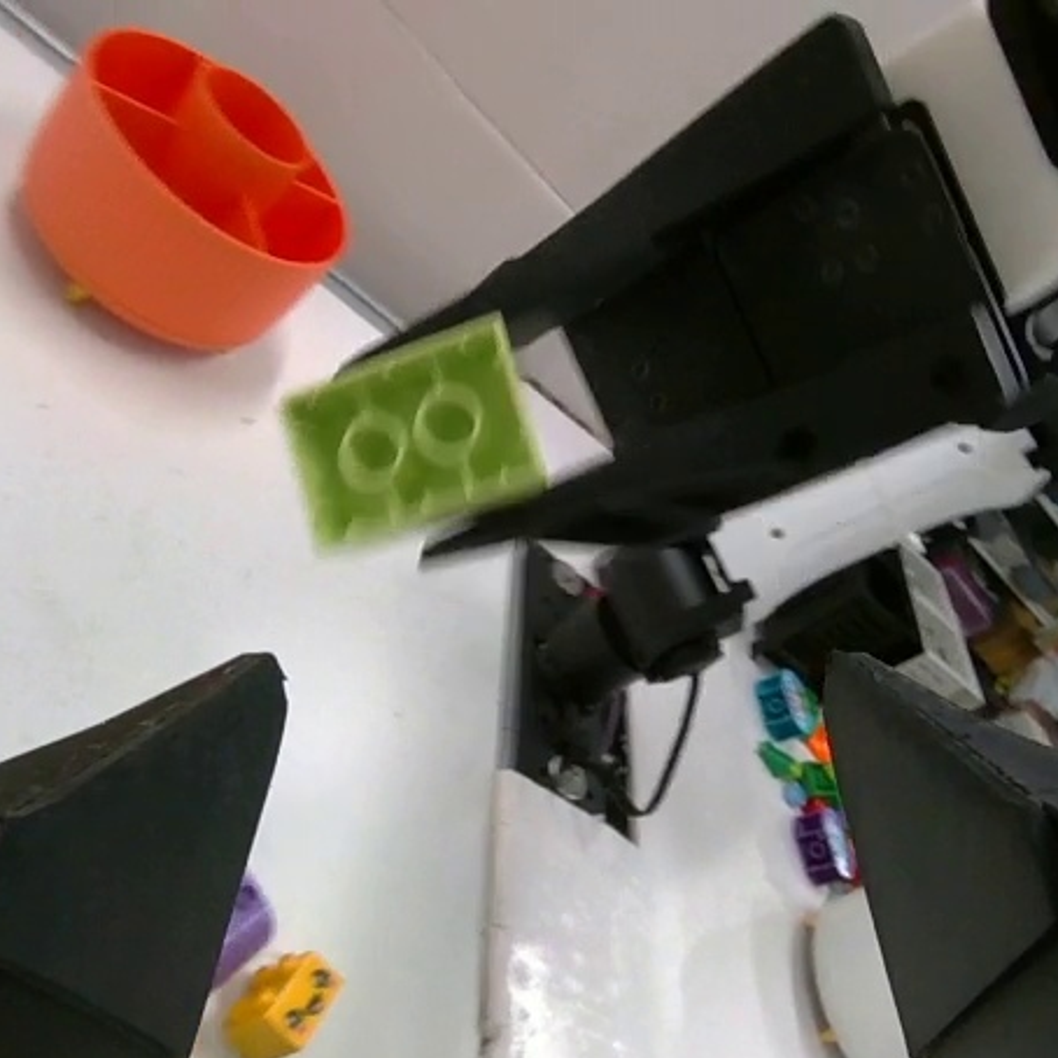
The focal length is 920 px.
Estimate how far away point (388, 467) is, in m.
0.159
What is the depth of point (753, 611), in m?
0.548
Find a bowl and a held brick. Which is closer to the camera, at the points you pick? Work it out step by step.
Bowl: at (178, 187), depth ≈ 45.3 cm
Held brick: at (413, 432), depth ≈ 15.6 cm
Compare the depths: 15.6 < 45.3
Closer: held brick
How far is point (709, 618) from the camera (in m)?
0.525
